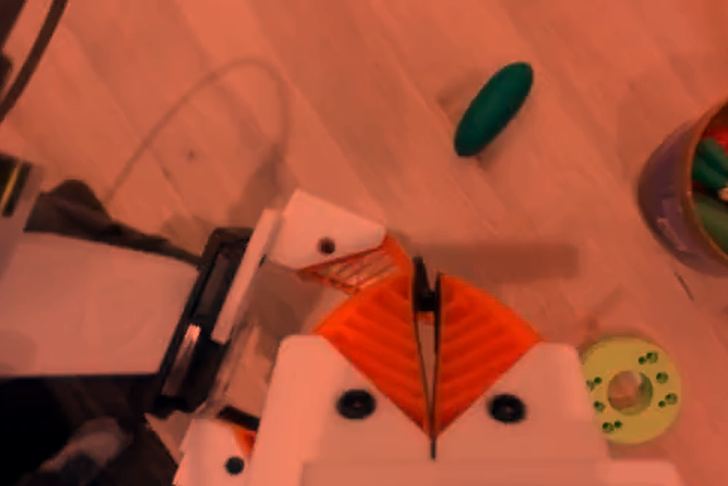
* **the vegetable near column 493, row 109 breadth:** 1.3 inches
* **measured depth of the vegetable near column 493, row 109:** 17.2 inches
